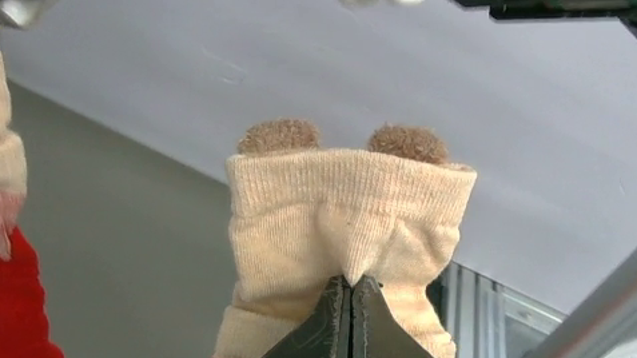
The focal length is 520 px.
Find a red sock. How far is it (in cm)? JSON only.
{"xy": [345, 215], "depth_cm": 14.2}
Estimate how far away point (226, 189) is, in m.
0.705
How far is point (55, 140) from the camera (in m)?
0.638
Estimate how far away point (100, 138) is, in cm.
67.4
